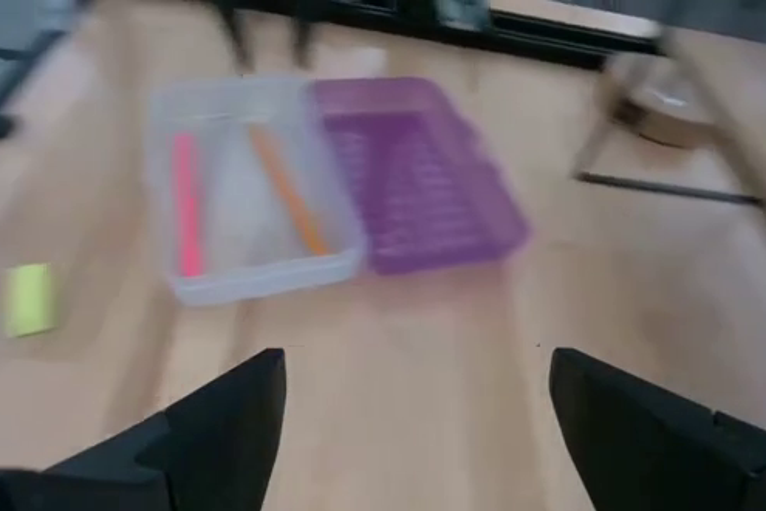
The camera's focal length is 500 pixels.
Looking down the gripper's axis, the fingertips are behind the yellow eraser seen at (28, 281) by 20cm.
The forward distance from the fingertips along the gripper's pointing direction to the orange pencil seen at (262, 140) is 35cm.
Ignoring sideways offset, the pink pencil seen at (186, 161) is ahead of the fingertips along the tool axis by 31cm.
